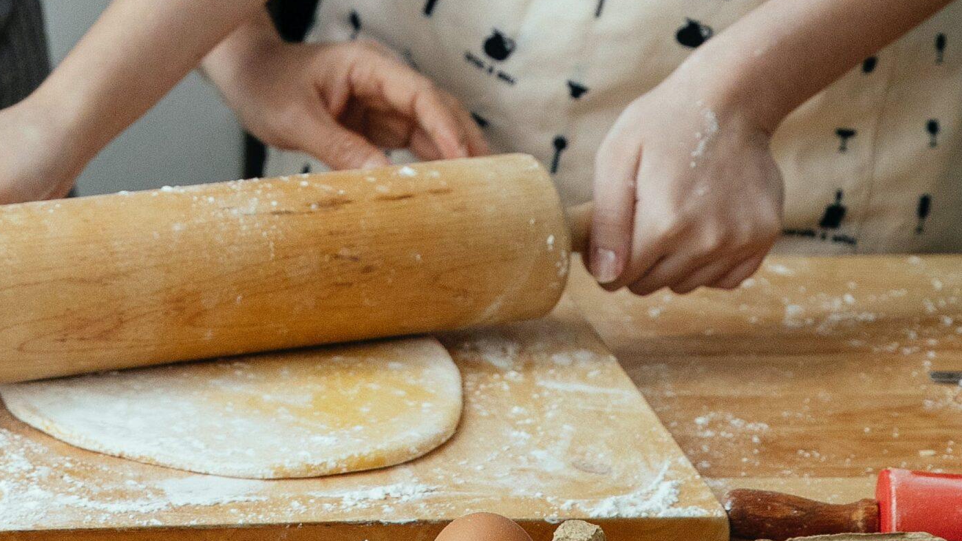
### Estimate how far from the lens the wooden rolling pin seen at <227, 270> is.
about 95.8 centimetres

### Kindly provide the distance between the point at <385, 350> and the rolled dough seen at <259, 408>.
about 9.6 centimetres

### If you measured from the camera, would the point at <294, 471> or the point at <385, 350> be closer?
the point at <294, 471>

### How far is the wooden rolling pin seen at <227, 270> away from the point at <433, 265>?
about 10.1 centimetres

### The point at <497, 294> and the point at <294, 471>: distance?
about 18.0 centimetres

